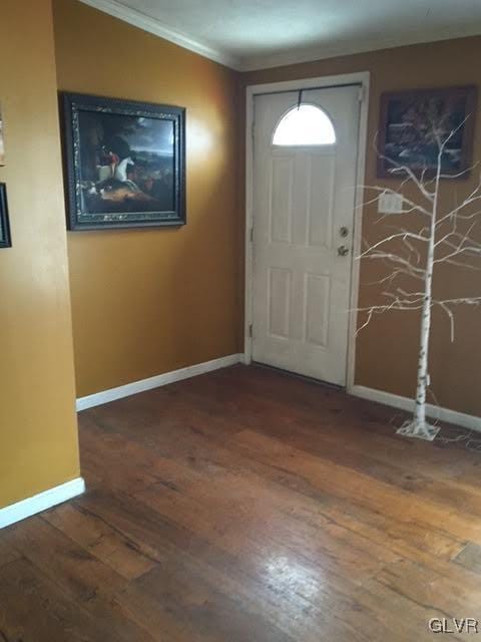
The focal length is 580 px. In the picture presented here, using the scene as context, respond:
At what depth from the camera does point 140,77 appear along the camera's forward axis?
139 inches

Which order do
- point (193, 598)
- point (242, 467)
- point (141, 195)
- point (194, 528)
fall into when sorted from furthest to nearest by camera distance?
point (141, 195) > point (242, 467) > point (194, 528) > point (193, 598)

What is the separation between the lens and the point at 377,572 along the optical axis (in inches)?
85.7

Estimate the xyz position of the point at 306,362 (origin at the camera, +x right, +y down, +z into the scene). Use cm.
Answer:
(47, 30, 419)

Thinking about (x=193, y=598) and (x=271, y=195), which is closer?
(x=193, y=598)

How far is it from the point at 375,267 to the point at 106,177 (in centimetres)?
173

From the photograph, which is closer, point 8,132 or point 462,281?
point 8,132

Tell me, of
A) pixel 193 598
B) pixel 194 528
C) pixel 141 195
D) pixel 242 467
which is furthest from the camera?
pixel 141 195

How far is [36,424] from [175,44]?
2.51 meters

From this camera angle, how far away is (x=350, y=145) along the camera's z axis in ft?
12.0

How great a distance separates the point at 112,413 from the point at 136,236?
3.69 ft

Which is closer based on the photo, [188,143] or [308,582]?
[308,582]

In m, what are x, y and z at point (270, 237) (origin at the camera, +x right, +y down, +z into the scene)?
(0.21, -0.60, 4.20)

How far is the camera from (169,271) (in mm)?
3961

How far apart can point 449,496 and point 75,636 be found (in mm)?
1733

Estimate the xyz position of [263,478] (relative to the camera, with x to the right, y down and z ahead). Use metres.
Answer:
(0.11, 0.77, 2.85)

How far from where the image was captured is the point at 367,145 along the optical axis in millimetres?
3549

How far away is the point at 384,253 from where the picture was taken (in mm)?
3586

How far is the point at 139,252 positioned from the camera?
148 inches

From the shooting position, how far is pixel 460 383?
3.40m

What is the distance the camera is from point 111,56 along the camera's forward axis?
3367mm

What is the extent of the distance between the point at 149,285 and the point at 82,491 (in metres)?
1.55

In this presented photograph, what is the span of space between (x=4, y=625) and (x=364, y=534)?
1384 mm
